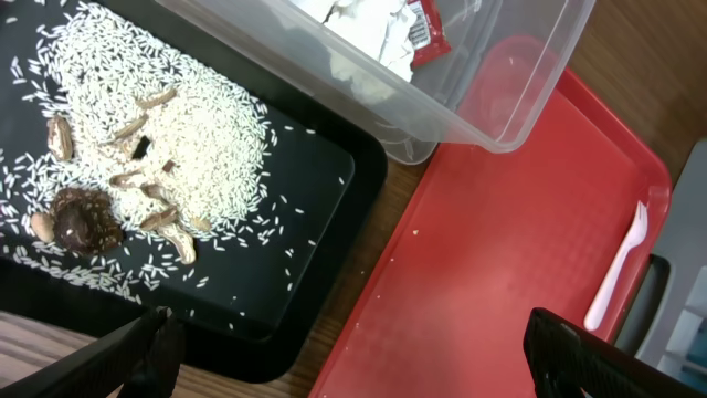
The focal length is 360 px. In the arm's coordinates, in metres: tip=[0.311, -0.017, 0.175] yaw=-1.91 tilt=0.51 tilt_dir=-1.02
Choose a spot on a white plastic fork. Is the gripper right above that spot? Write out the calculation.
White plastic fork: pixel (634, 238)
Going straight down, the gripper lands at: (270, 228)
Error right in the picture ≈ 0.400 m
Error up in the picture ≈ -0.024 m
Picture right, in the arm's axes = (cos(yaw), sin(yaw)) = (cos(-1.91), sin(-1.91)) = (-0.333, -0.943)
Picture up, in the arm's axes = (-sin(yaw), cos(yaw)) = (0.943, -0.333)
Move = error right × picture right + error up × picture up = 0.400 × (-0.333, -0.943) + (-0.024) × (0.943, -0.333) = (-0.156, -0.369) m
New position = tip + move = (0.311, -0.017) + (-0.156, -0.369) = (0.155, -0.386) m
Distance to move = √((-0.156)² + (-0.369)²) = 0.401 m
Lined up (within 0.02 m)? 0.401 ≥ 0.02, so no
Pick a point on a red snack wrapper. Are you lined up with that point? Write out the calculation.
Red snack wrapper: pixel (431, 44)
Going straight down, the gripper lands at: (270, 228)
Error right in the picture ≈ 0.124 m
Error up in the picture ≈ 0.147 m
Picture right, in the arm's axes = (cos(yaw), sin(yaw)) = (cos(-1.91), sin(-1.91)) = (-0.333, -0.943)
Picture up, in the arm's axes = (-sin(yaw), cos(yaw)) = (0.943, -0.333)
Move = error right × picture right + error up × picture up = 0.124 × (-0.333, -0.943) + 0.147 × (0.943, -0.333) = (0.097, -0.166) m
New position = tip + move = (0.311, -0.017) + (0.097, -0.166) = (0.408, -0.183) m
Distance to move = √(0.097² + (-0.166)²) = 0.192 m
Lined up (within 0.02 m)? 0.192 ≥ 0.02, so no
